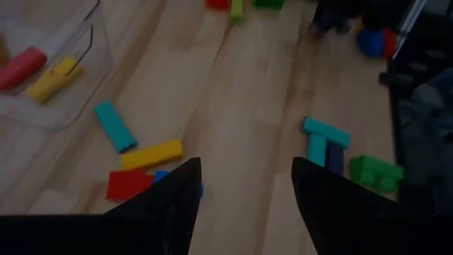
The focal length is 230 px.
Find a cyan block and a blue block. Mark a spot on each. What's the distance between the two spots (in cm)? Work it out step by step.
Cyan block: at (316, 140), depth ≈ 34.7 cm
Blue block: at (120, 135), depth ≈ 29.9 cm
Offset across the image ≈ 27.5 cm
Depth offset = 34.7 - 29.9 = 4.8 cm
Total distance = sqrt(offset across the image^2 + depth offset^2) = sqrt(27.5^2 + 4.8^2) = 27.9 cm
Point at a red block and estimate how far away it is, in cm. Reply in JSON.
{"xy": [27, 63], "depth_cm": 31.7}
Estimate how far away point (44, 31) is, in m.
0.362
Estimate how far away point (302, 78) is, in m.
0.416
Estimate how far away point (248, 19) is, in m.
0.458
